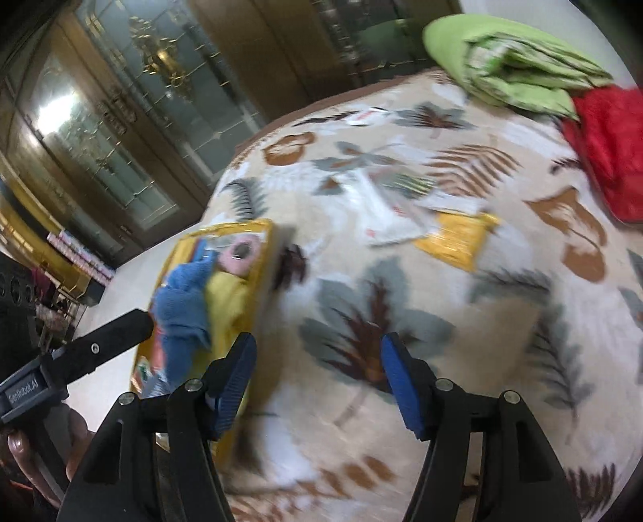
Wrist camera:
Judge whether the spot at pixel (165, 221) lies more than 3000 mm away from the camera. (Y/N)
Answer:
N
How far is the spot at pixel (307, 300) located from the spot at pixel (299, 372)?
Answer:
77 mm
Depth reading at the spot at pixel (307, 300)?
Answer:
260 mm
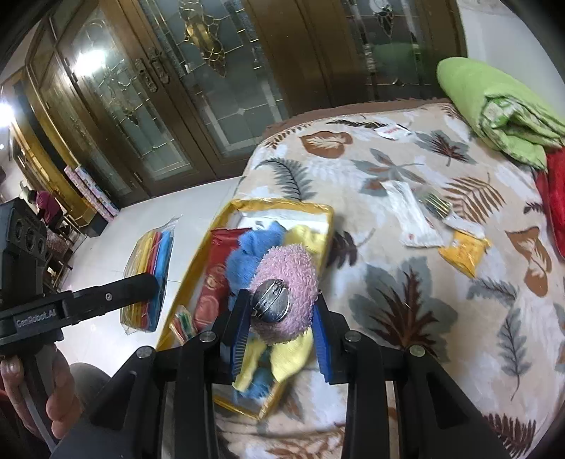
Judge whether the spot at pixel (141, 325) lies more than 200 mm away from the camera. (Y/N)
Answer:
N
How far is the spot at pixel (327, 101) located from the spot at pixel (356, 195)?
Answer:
822 mm
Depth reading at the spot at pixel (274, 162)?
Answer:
499 mm
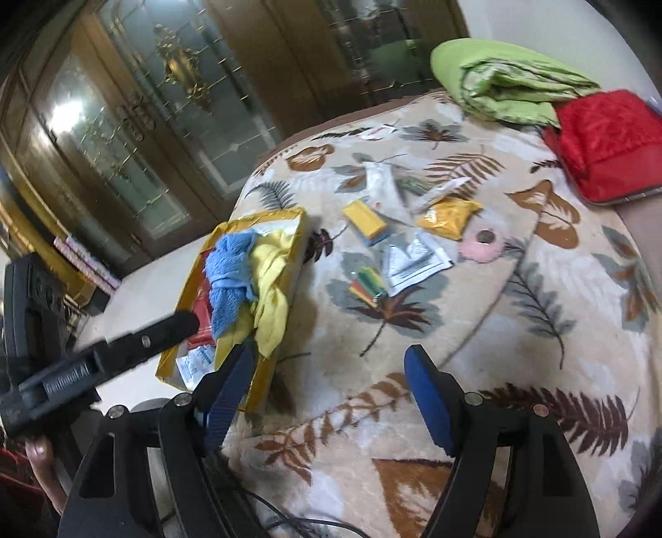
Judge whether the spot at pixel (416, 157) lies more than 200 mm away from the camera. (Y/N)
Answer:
Y
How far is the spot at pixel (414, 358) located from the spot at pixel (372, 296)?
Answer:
178 mm
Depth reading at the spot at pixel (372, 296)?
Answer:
281 mm
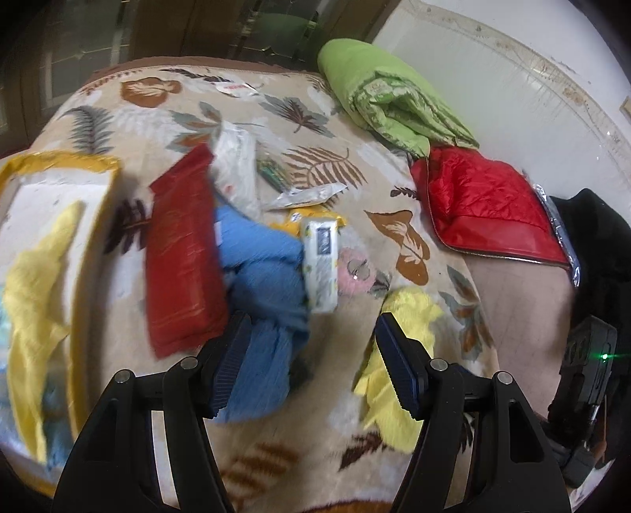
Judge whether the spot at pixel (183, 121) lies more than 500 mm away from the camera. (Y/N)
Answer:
N
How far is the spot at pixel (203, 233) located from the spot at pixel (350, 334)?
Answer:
156 mm
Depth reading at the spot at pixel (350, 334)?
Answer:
220 mm
